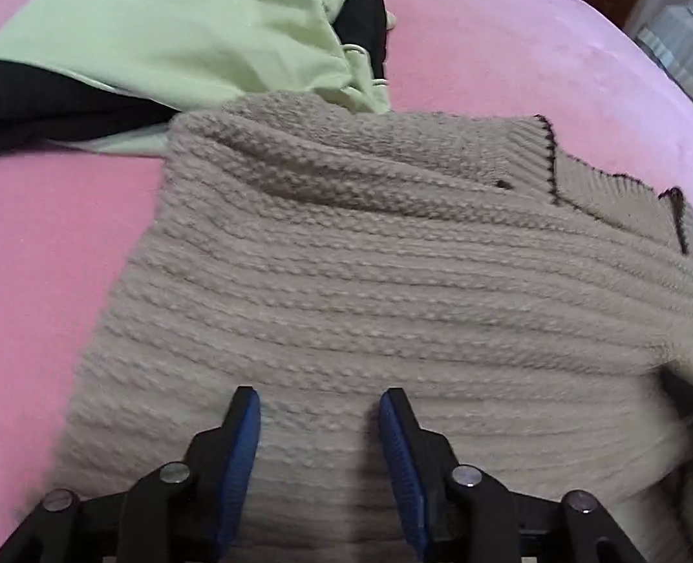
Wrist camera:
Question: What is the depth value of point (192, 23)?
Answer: Approx. 16.2 centimetres.

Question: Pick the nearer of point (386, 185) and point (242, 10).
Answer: Point (386, 185).

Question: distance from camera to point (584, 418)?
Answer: Approx. 13.0 centimetres.

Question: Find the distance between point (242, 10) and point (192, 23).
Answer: Approx. 3.1 centimetres.

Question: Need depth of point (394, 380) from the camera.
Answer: Approx. 12.3 centimetres.

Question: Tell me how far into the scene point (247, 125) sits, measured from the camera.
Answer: Approx. 13.7 centimetres.

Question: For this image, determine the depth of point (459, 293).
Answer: Approx. 13.8 centimetres.

